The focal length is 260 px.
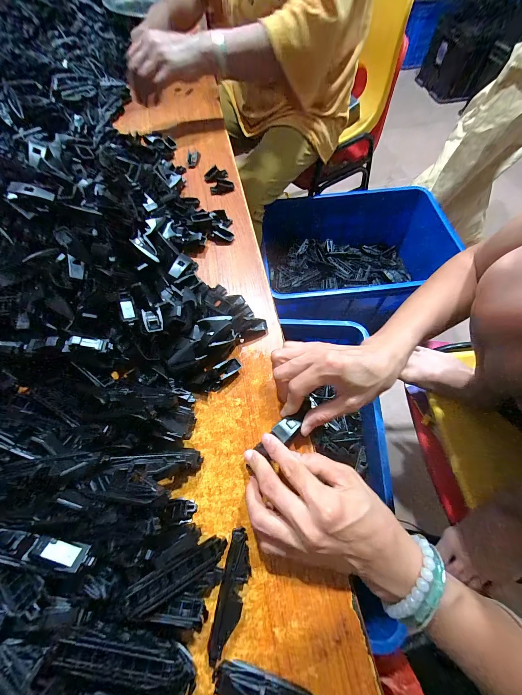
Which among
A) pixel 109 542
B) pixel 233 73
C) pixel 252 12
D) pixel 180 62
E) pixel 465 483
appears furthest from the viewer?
pixel 252 12

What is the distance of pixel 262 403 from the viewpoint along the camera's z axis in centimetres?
28.0

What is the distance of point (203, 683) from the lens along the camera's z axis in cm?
19.0

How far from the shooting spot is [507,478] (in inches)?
14.95

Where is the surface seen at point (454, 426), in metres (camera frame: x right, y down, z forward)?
(0.334, 0.136, 0.445)

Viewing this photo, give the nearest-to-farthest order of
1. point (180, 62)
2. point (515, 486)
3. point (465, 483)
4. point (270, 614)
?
point (270, 614), point (515, 486), point (465, 483), point (180, 62)

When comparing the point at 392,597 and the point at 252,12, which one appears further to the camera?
the point at 252,12

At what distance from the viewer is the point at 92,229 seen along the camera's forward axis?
12.08 inches

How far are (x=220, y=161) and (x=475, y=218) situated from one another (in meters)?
1.031

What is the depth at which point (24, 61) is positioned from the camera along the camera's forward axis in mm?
540

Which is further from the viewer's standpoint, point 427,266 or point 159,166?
point 427,266

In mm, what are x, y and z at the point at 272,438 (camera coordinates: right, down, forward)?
(11, 84, 239)

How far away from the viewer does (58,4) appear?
0.753 m

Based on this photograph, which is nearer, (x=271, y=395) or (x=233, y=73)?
(x=271, y=395)

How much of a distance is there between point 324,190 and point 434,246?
1.620 feet

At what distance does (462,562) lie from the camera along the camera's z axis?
0.366 meters

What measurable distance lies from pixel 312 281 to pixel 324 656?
0.726 m

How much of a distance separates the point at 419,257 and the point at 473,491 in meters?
0.904

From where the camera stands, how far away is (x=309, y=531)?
18.4 cm

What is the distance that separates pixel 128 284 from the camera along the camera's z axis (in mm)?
304

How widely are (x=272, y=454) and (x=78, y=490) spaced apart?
0.506 feet

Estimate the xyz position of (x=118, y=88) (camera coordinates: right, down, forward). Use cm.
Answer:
(-32.8, -59.5, 58.4)

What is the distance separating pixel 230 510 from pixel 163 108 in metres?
0.738
